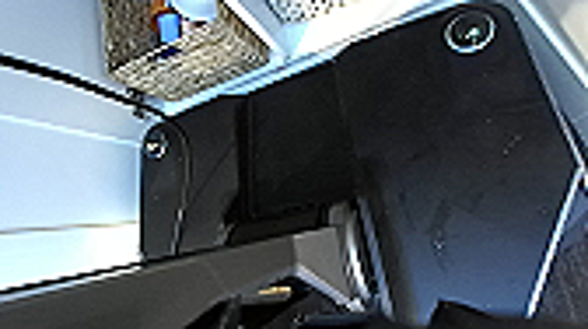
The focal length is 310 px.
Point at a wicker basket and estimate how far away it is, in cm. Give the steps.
Pixel: (222, 50)
Opposite edges: (106, 50), (267, 50)
Apparent span = 267 - 106 = 161 px
Actual span ≈ 37.0 cm
Depth = focal length * actual span / apparent span = 310 * 37.0 / 161 = 71.2 cm
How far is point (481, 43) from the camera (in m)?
0.381
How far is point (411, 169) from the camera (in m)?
0.390
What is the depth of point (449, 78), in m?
0.394
